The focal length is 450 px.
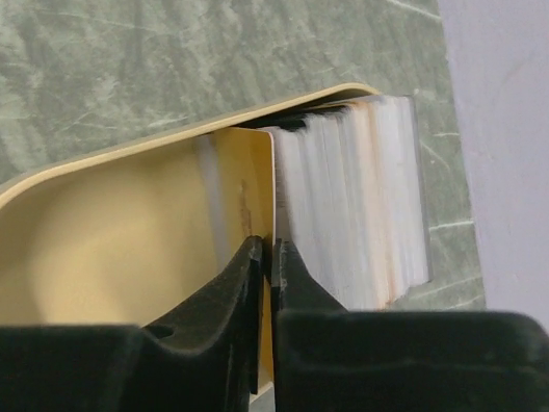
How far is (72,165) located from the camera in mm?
158

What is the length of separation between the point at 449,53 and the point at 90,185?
255 millimetres

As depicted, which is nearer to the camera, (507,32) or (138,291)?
(138,291)

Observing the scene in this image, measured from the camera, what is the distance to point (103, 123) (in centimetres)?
17.2

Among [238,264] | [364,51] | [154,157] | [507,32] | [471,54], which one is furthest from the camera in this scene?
[471,54]

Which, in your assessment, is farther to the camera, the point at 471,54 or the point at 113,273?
the point at 471,54

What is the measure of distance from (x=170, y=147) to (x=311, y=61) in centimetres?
9.3

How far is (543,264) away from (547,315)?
0.138 ft

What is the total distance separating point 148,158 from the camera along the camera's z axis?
17.9 centimetres

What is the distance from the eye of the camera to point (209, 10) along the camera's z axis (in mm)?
196

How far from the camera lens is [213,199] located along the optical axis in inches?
7.61

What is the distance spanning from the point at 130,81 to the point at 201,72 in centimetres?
3.2

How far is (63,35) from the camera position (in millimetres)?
161

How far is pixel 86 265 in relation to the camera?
16.9 centimetres

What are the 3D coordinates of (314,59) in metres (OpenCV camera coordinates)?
(0.021, -0.077, 0.234)

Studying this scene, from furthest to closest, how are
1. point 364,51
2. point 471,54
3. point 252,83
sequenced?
point 471,54 > point 364,51 > point 252,83

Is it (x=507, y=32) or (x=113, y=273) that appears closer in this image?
(x=113, y=273)

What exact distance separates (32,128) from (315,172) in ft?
0.33

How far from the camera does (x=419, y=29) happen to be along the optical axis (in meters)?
0.29

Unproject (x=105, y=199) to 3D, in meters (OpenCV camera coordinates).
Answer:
(-0.063, -0.003, 0.171)

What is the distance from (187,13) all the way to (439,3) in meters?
0.20

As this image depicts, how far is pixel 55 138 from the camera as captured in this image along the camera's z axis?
16.3cm

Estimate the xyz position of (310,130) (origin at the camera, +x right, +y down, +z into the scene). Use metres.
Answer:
(0.013, -0.027, 0.162)
